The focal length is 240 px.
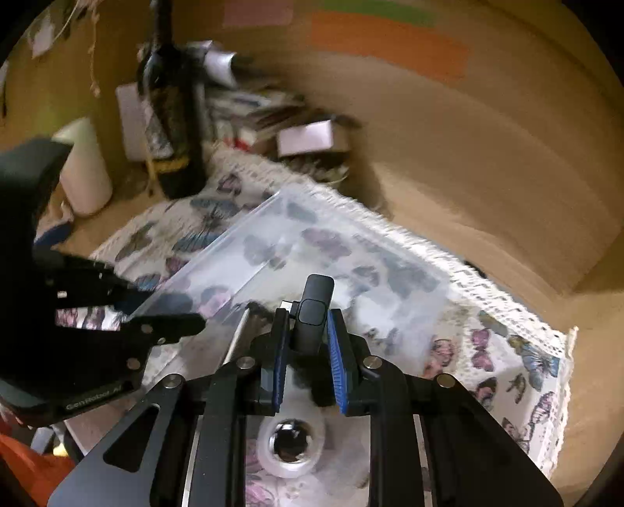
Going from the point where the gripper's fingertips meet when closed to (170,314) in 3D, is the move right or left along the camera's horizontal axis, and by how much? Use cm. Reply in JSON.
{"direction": "left", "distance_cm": 8.6}

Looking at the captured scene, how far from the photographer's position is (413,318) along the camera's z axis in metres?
0.219

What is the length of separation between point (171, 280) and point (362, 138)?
11.34 inches

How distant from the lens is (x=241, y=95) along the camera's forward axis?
237 millimetres

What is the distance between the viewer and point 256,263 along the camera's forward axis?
23.8cm

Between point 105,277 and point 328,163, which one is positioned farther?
point 328,163

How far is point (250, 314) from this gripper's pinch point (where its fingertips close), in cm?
7.6

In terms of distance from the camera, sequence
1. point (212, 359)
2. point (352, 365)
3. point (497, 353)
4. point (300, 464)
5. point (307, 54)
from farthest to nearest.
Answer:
1. point (307, 54)
2. point (497, 353)
3. point (212, 359)
4. point (300, 464)
5. point (352, 365)

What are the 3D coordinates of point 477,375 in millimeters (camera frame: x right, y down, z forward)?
(177, 121, 180)

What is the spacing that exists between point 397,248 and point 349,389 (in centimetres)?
22.0

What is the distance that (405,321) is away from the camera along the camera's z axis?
21.7 cm

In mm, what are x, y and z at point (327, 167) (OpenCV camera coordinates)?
(27, -115, 288)

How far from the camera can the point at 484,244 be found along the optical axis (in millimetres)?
274

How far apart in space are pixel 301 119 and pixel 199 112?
13.0 cm

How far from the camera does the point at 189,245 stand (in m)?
0.241

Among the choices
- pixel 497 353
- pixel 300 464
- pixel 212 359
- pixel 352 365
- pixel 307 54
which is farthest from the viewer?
pixel 307 54

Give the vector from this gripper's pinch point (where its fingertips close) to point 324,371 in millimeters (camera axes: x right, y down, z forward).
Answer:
(11, 37, 16)

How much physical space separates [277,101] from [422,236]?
0.273m

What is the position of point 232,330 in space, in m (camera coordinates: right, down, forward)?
(-0.063, 0.061, 0.191)

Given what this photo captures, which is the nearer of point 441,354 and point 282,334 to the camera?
point 282,334

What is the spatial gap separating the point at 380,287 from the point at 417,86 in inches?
9.42

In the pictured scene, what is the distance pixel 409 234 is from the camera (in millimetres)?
258

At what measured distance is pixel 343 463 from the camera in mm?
131

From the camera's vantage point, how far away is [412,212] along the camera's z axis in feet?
1.052

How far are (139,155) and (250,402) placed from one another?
43.7 centimetres

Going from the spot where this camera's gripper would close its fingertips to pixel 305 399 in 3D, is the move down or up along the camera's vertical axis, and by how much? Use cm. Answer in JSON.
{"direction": "down", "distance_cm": 5.5}

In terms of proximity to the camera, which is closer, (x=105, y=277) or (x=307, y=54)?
(x=105, y=277)
